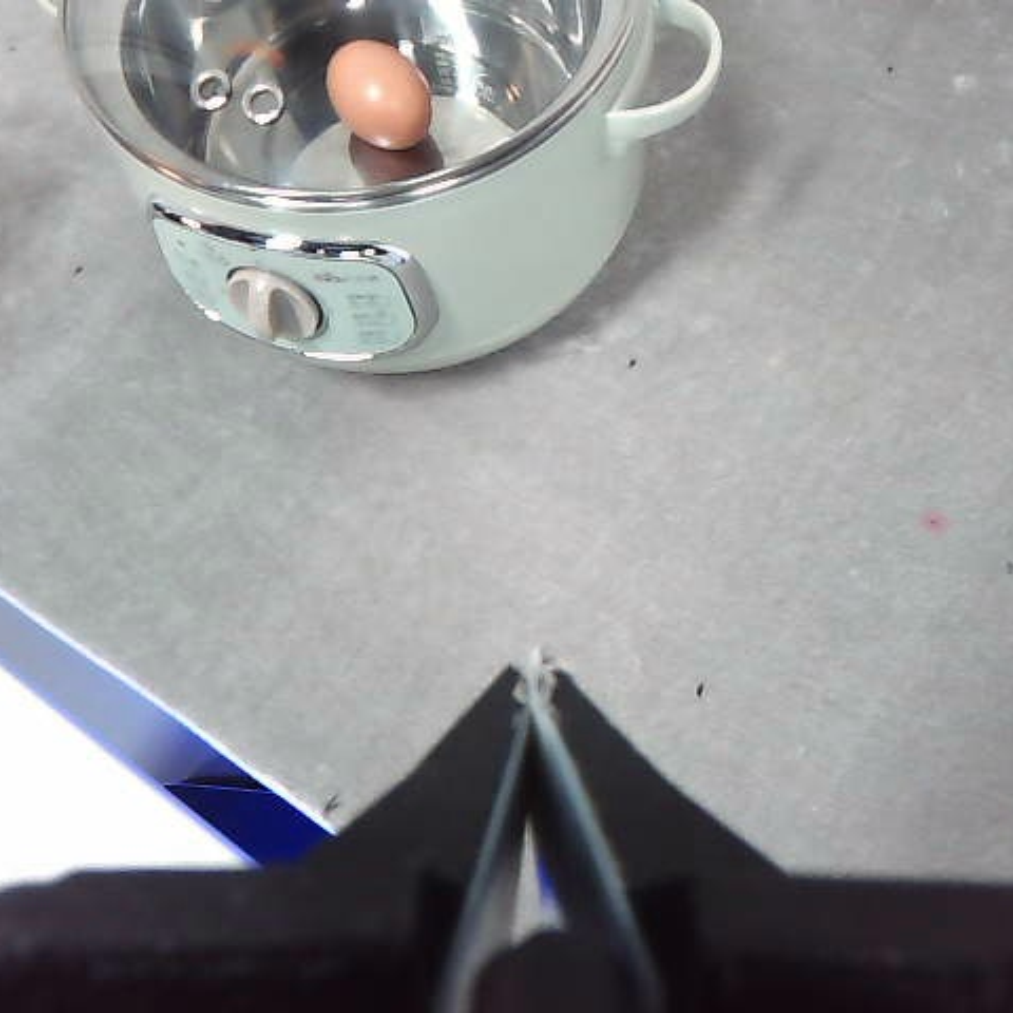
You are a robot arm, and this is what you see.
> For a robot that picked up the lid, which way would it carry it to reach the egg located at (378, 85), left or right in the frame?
right
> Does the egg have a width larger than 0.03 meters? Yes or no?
yes
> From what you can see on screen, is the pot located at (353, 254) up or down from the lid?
down
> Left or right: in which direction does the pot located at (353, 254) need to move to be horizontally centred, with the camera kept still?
right
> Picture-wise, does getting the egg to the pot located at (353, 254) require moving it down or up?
down
